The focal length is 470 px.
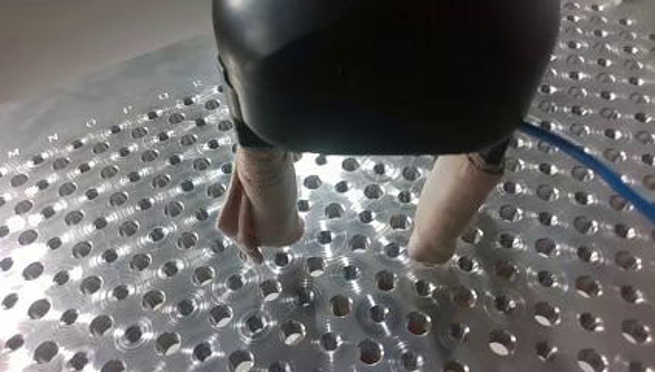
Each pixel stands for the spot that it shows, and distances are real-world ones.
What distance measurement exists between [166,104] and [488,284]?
0.191 metres

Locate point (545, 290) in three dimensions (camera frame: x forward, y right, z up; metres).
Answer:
(0.169, 0.079, -0.038)

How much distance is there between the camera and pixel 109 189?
223mm

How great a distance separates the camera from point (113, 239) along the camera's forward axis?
203mm

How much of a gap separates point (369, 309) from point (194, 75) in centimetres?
17.9

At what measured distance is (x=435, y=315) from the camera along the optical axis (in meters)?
0.166

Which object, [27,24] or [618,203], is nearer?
[618,203]

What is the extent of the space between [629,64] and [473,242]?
0.150m

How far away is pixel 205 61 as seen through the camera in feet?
0.941

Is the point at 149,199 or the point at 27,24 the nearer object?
the point at 149,199

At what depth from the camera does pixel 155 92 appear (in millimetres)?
270

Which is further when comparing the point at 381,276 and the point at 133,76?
the point at 133,76

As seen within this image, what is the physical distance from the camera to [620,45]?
261 mm

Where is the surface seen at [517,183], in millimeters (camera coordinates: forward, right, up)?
(203, 82, 1)

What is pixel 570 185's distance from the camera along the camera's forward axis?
0.199 meters

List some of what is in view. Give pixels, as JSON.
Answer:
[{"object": "cable", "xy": [598, 171]}]

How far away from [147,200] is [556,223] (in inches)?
6.97

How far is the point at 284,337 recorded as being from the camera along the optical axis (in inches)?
6.55
